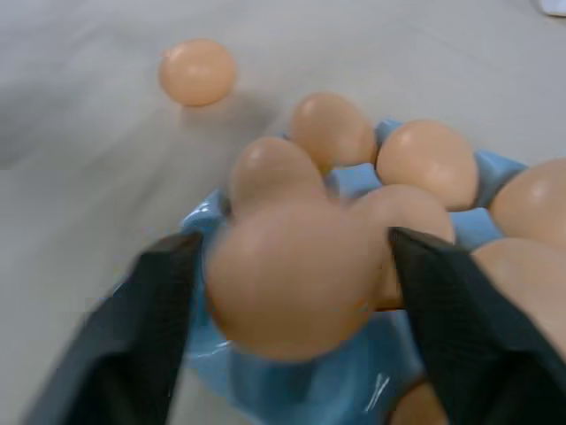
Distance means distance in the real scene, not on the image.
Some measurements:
Q: How far are the spot at pixel (505,248) and the spot at pixel (274,356) from each other?
A: The direct distance between the spot at pixel (505,248) and the spot at pixel (274,356) works out to 7.7 centimetres.
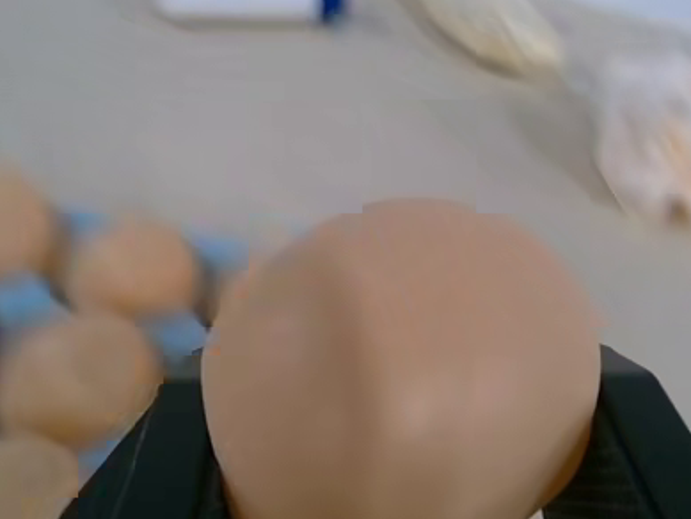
Q: How far are the spot at pixel (357,279) and the spot at pixel (381,343) from each other?
A: The direct distance between the spot at pixel (357,279) and the spot at pixel (381,343) works out to 0.8 centimetres.
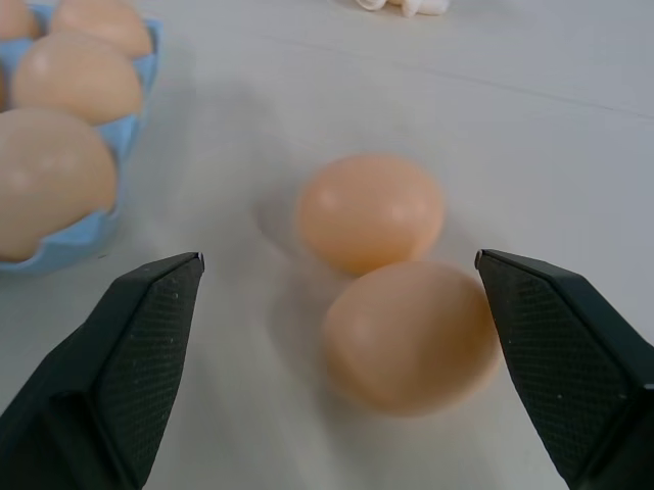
Q: How far are the spot at pixel (499,281) and the spot at pixel (328,229) from each other?
A: The direct distance between the spot at pixel (499,281) and the spot at pixel (328,229) works out to 5.5 centimetres.
